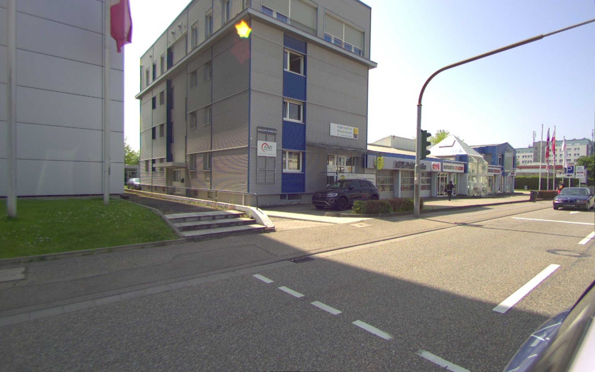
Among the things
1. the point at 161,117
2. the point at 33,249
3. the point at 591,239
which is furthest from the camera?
the point at 161,117

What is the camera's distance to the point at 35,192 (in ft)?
34.9

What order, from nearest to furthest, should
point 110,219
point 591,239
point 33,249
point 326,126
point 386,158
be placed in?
point 33,249, point 110,219, point 591,239, point 326,126, point 386,158

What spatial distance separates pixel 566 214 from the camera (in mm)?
15372

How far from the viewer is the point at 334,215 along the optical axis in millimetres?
11980

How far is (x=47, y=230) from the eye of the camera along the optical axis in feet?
19.9

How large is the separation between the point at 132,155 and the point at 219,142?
4445 centimetres

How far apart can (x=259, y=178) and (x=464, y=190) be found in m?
27.5

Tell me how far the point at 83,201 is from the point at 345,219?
28.4ft

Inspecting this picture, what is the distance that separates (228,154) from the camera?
18274 millimetres

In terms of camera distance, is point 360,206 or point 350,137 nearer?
point 360,206

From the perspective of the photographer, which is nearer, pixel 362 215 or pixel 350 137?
pixel 362 215

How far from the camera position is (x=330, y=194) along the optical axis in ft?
50.1

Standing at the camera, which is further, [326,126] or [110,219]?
[326,126]

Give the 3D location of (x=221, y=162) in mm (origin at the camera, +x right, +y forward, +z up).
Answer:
(-4415, 18820, 1149)

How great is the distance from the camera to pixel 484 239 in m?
8.20

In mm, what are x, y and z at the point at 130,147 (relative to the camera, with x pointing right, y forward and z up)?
(-28980, 54656, 5933)

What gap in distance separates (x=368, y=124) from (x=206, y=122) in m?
11.8

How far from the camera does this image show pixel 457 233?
917 centimetres

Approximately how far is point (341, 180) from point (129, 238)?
474 inches

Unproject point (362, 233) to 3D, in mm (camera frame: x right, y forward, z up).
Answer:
(1944, 8630, -1370)

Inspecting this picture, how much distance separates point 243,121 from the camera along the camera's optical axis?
55.2 ft

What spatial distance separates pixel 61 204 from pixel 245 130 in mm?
9352
